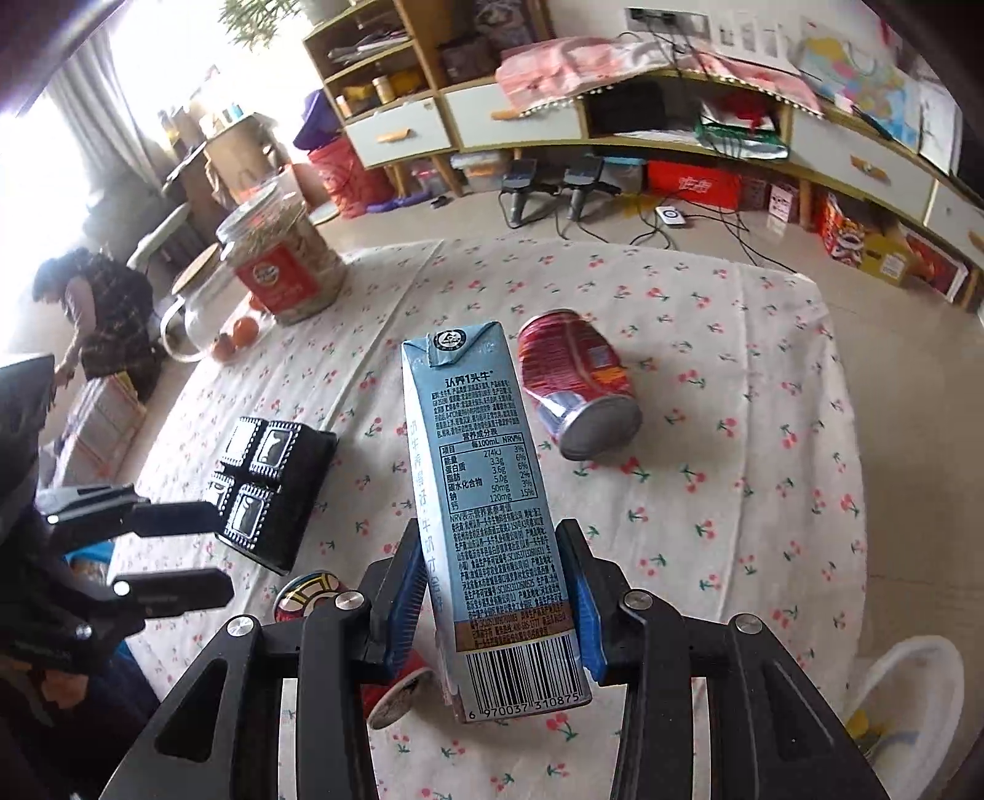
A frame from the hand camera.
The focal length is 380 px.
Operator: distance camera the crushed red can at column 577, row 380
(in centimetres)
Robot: About 21.3 centimetres from the camera.
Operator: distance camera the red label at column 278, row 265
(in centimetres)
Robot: About 31.2 centimetres from the camera.
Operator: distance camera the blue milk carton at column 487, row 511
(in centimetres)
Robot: About 9.2 centimetres from the camera.
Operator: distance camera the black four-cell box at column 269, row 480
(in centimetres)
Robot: About 23.3 centimetres from the camera.
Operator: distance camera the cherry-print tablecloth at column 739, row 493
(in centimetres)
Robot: About 18.3 centimetres from the camera.
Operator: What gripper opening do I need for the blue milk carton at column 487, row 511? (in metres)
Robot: The blue milk carton at column 487, row 511: about 0.034 metres.
